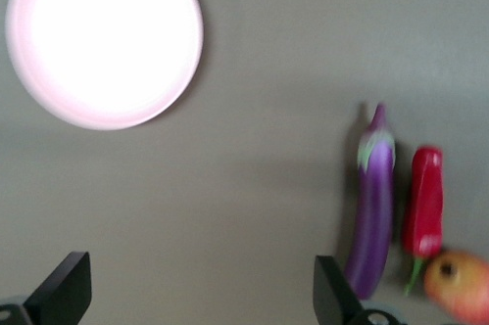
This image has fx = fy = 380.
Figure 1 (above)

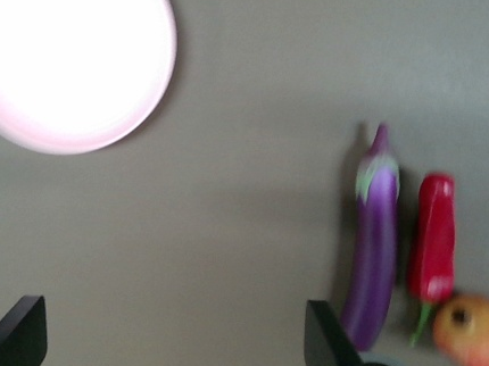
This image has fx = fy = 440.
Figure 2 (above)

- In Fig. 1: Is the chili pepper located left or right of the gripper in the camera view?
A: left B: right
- B
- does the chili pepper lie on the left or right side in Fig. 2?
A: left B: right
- B
